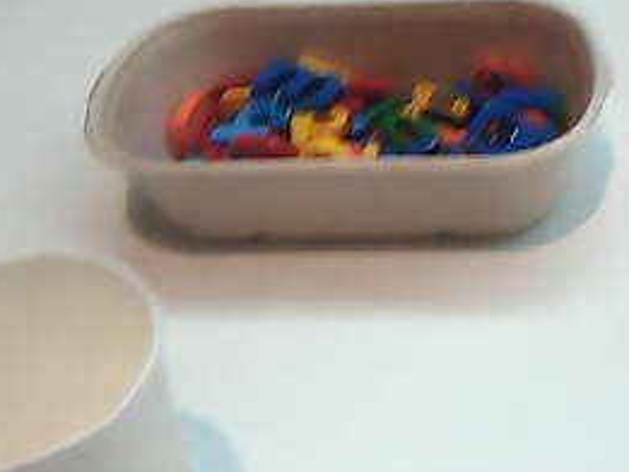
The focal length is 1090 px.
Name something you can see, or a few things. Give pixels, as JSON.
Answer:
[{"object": "paper cup", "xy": [30, 432]}]

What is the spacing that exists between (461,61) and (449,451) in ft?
0.602

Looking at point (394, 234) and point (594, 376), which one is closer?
point (594, 376)

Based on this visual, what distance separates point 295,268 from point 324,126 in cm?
5.9

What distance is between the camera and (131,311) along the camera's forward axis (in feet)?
0.950

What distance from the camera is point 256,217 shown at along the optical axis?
403 mm

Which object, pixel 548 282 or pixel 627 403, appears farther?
pixel 548 282

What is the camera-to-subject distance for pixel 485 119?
385 millimetres

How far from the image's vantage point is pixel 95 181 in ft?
1.535

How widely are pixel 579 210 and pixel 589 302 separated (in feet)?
0.163

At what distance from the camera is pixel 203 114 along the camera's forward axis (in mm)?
458

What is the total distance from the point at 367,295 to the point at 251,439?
0.232ft

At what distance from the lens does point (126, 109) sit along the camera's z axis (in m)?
0.435

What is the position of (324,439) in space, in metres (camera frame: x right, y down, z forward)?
(0.003, 0.064, 0.342)

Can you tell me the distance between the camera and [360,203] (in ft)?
1.268

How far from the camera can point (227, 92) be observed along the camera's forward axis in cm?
46.5

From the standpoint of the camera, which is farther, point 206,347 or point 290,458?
point 206,347

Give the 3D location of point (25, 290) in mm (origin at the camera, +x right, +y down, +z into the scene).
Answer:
(-75, 15, 303)
